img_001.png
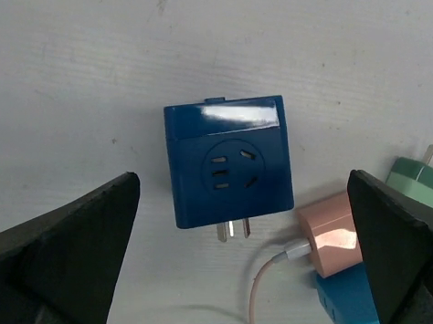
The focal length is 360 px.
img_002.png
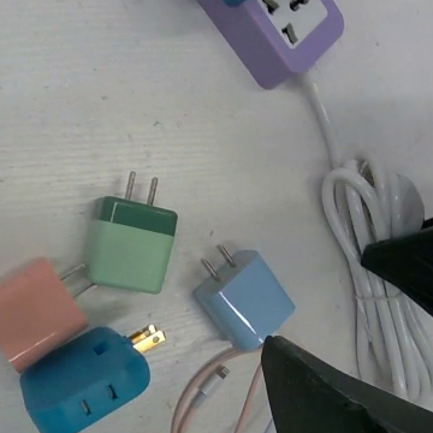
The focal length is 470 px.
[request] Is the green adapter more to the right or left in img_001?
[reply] right
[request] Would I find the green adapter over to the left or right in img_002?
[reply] left
